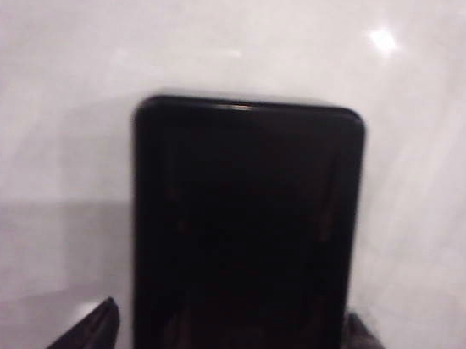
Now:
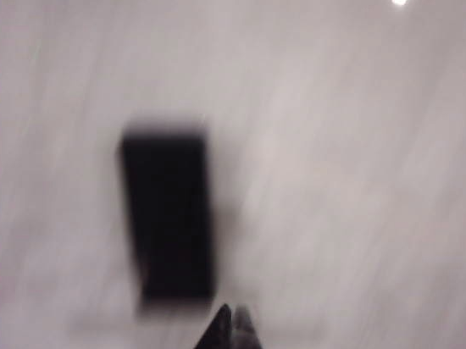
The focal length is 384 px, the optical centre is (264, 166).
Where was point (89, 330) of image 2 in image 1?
out of view
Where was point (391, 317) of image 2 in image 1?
out of view
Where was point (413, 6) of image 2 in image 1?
out of view
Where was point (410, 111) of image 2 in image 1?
out of view
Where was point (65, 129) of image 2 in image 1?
[14, 70]
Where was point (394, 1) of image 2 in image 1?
out of view
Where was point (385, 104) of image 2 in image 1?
out of view
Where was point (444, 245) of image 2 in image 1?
out of view
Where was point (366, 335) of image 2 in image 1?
out of view
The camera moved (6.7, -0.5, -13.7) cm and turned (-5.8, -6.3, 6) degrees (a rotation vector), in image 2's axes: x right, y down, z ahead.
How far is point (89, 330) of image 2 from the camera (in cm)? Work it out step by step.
Match in image 1: out of view, so can't triangulate
Estimated depth ≈ 28.7 cm
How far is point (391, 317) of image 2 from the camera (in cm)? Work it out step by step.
Match in image 1: out of view, so can't triangulate
Estimated depth ≈ 29.4 cm
